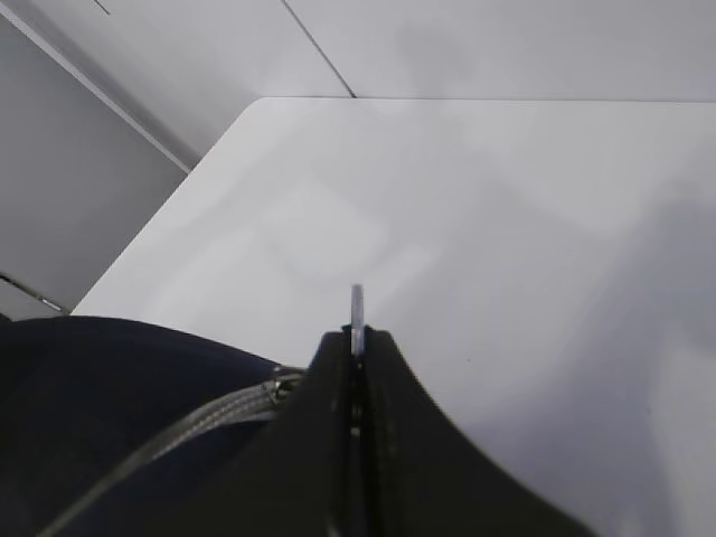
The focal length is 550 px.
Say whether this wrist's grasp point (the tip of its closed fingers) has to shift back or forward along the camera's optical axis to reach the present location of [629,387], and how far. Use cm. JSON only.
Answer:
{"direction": "forward", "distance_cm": 13.1}

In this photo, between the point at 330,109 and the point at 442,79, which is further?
the point at 330,109

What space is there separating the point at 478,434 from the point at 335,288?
0.161 m

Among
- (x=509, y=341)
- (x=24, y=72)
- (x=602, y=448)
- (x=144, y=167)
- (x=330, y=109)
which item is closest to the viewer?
(x=602, y=448)

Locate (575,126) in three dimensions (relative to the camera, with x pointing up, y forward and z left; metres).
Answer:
(0.079, 0.362, -0.141)

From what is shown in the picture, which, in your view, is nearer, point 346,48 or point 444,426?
point 444,426

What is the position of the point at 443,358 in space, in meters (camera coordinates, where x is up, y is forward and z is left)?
(-0.064, 0.316, -0.048)

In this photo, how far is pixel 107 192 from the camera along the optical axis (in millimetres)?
1072

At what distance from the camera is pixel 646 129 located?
32.9cm

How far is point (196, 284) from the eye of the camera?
51.4 centimetres

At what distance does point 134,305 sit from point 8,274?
522 mm

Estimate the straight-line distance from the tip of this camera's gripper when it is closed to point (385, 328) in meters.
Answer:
0.234

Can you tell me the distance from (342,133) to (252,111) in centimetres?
20.4

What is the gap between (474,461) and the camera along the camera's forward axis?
0.071 metres

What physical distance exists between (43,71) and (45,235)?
28.1 centimetres

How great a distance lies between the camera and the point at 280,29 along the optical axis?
525 millimetres

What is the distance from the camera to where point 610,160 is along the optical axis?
1.086 ft

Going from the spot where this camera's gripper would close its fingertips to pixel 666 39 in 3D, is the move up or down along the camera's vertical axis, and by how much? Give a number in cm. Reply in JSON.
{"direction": "up", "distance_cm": 13.7}

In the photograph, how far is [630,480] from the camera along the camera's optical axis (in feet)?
0.758

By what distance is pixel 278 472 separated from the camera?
6.8 centimetres

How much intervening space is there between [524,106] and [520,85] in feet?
0.052

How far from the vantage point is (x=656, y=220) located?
29.2 centimetres

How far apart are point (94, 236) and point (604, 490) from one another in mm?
1034

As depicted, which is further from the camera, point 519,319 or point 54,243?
point 54,243

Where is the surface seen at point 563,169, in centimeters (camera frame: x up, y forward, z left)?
(5.0, 34.7, -12.8)

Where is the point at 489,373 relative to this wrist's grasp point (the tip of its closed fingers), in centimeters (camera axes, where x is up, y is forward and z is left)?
(-4.2, 17.4, -7.0)

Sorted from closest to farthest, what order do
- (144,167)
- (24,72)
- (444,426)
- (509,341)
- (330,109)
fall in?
(444,426), (509,341), (330,109), (24,72), (144,167)
